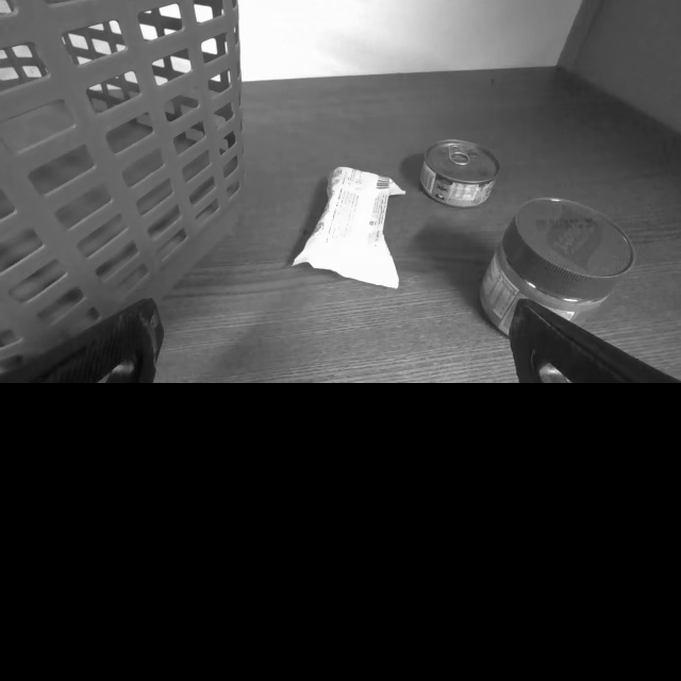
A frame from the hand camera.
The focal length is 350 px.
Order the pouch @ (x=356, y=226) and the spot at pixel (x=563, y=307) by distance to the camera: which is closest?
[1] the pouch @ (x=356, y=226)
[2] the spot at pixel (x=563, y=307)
[2]
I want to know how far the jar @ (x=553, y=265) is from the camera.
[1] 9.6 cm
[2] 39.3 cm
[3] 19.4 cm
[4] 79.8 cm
[3]
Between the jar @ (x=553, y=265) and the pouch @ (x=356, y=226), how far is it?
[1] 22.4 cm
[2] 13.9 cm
[2]
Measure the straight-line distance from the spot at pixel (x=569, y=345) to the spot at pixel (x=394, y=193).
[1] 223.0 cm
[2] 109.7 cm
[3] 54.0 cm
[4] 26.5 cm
[4]
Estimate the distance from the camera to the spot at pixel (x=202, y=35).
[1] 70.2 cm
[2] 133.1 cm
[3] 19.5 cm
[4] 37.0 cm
[3]
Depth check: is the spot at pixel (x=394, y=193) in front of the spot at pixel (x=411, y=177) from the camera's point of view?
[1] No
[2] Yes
[2]
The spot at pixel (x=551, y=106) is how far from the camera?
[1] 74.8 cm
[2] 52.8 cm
[2]
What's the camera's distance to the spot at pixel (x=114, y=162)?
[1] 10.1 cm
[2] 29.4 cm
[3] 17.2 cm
[3]
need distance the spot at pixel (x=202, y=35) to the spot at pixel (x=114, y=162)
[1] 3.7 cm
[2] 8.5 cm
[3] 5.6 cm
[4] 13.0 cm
[2]
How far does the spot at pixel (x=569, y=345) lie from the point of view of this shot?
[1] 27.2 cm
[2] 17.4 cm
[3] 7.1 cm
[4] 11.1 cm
[3]
